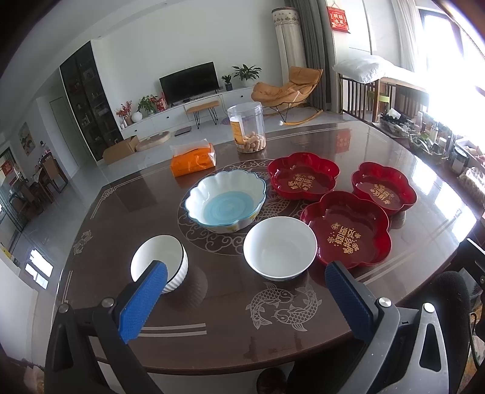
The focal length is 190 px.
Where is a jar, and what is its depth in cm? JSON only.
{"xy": [246, 115], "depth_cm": 52.8}
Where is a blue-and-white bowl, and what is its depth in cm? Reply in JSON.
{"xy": [226, 201], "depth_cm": 43.7}
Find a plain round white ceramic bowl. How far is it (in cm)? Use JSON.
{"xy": [280, 246], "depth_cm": 30.7}
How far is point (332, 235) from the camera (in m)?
0.324
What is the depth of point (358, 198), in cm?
33.1
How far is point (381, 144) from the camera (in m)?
0.549
